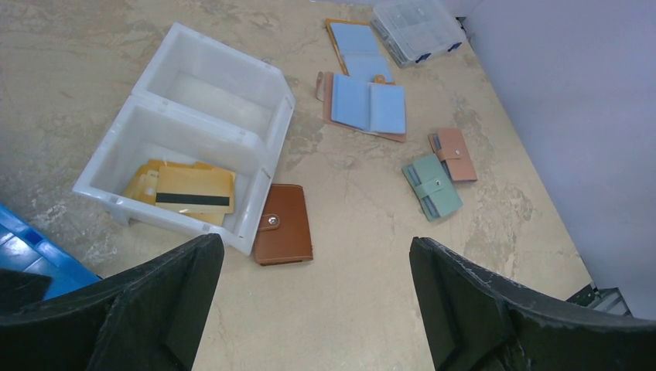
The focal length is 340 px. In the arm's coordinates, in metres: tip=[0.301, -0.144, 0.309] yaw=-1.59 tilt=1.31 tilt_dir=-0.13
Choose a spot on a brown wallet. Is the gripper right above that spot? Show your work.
Brown wallet: at (283, 243)
Going straight down, the gripper lands at: (229, 306)
Gap right in the image ≈ 0.054 m
Gap up in the image ≈ 0.079 m
Image right, in the arm's axes = (cos(yaw), sin(yaw)) = (cos(-1.59), sin(-1.59)) = (-0.019, -1.000)
Image up, in the arm's axes = (-sin(yaw), cos(yaw)) = (1.000, -0.019)
Move = gap right × image right + gap up × image up = 0.054 × (-0.019, -1.000) + 0.079 × (1.000, -0.019) = (0.078, -0.056) m
Goal = tip + move = (0.301, -0.144) + (0.078, -0.056) = (0.379, -0.200) m
Distance to move = √(0.078² + (-0.056)²) = 0.096 m
Lined up (within 0.02 m)? 0.096 ≥ 0.02, so no
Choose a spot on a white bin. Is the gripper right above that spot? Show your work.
White bin: at (217, 98)
Going straight down, the gripper lands at: (229, 306)
Gap right in the image ≈ -0.057 m
Gap up in the image ≈ 0.283 m
Image right, in the arm's axes = (cos(yaw), sin(yaw)) = (cos(-1.59), sin(-1.59)) = (-0.019, -1.000)
Image up, in the arm's axes = (-sin(yaw), cos(yaw)) = (1.000, -0.019)
Move = gap right × image right + gap up × image up = -0.057 × (-0.019, -1.000) + 0.283 × (1.000, -0.019) = (0.284, 0.052) m
Goal = tip + move = (0.301, -0.144) + (0.284, 0.052) = (0.585, -0.092) m
Distance to move = √(0.284² + 0.052²) = 0.289 m
Lined up (within 0.02 m)? 0.289 ≥ 0.02, so no
